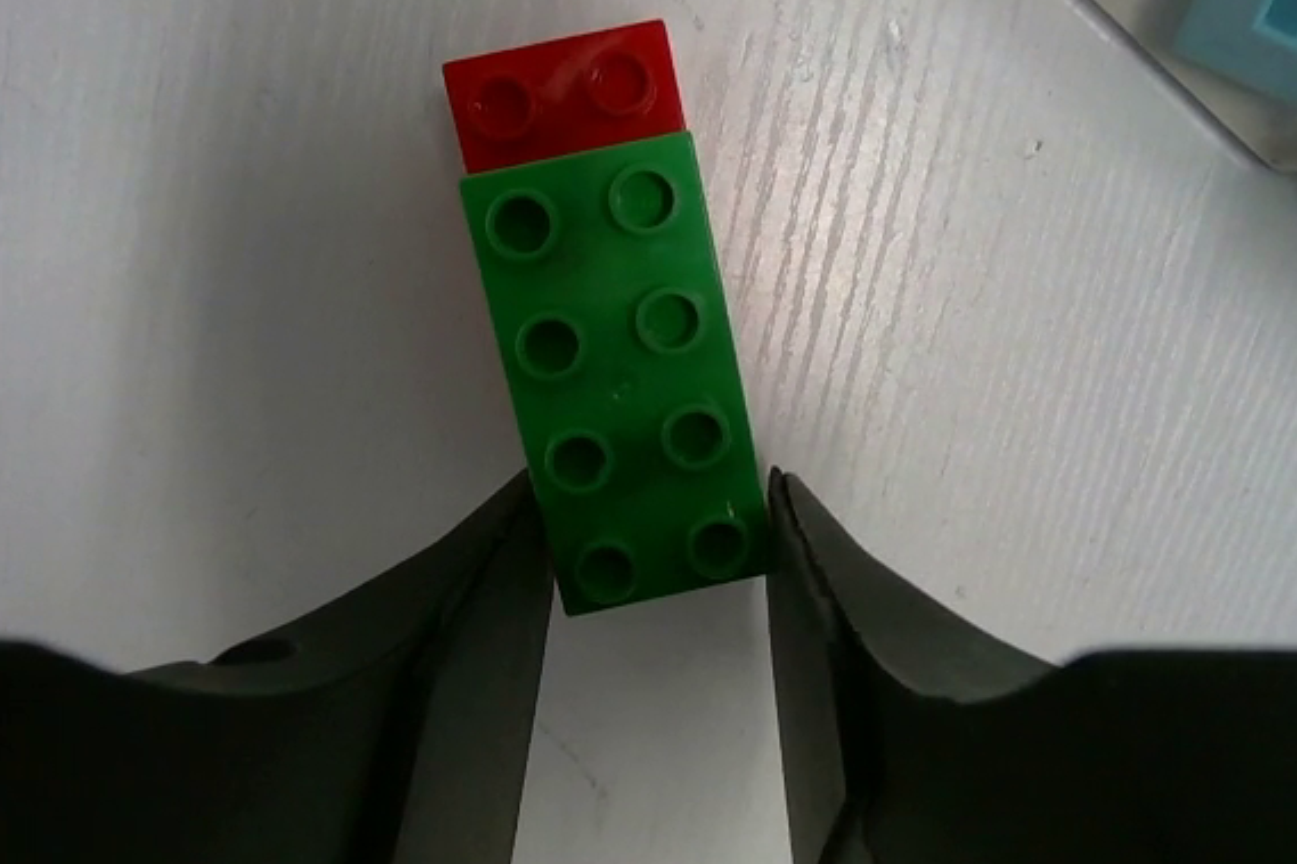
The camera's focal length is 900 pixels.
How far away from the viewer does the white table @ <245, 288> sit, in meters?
0.145 m
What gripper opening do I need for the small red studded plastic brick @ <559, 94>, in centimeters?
1.4 cm
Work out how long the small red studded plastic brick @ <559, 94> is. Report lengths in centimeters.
3.0 cm
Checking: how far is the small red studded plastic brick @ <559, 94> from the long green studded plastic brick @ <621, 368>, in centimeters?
3.8 cm
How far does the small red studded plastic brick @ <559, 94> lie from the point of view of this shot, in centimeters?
11.9 cm
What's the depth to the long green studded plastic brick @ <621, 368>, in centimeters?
12.2 cm
